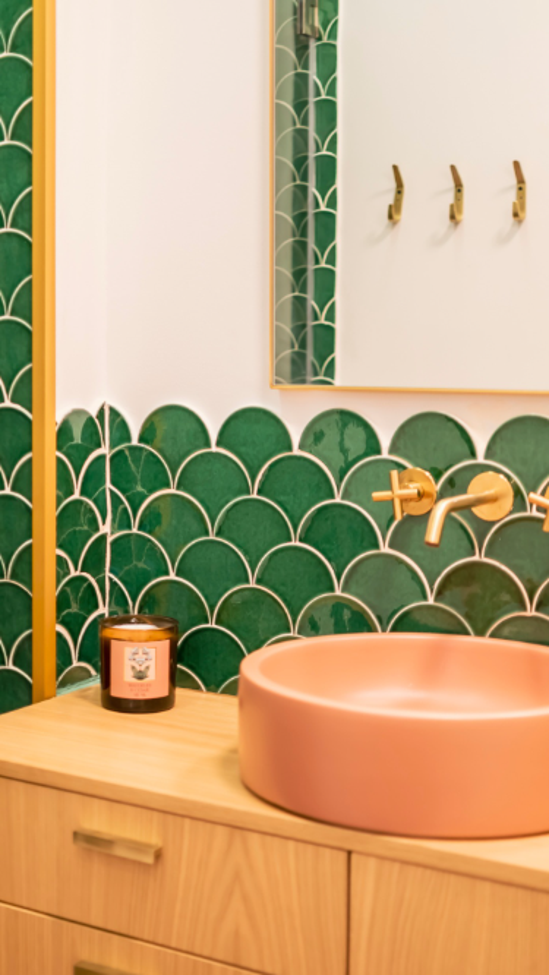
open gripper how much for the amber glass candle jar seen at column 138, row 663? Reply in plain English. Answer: Around 0.08m, I'd say.
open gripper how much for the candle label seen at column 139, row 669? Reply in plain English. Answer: Around 0.06m, I'd say.
